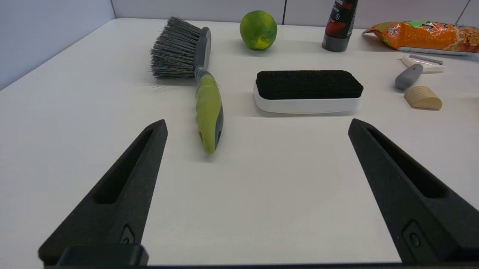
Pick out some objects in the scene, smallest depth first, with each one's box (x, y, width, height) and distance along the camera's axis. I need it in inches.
1. white plastic object: [253, 81, 107, 33], 11.4 in
2. beige wooden block: [404, 86, 38, 24], 12.4 in
3. green handled brush: [150, 16, 73, 137], 13.3 in
4. gray plastic object: [395, 64, 28, 26], 13.5 in
5. gray plastic object: [193, 27, 18, 42], 13.8 in
6. green citrus fruit: [240, 10, 37, 40], 16.0 in
7. white plastic object: [401, 55, 45, 18], 16.0 in
8. black bottle: [322, 0, 36, 52], 17.0 in
9. orange snack bag: [363, 21, 116, 33], 17.7 in

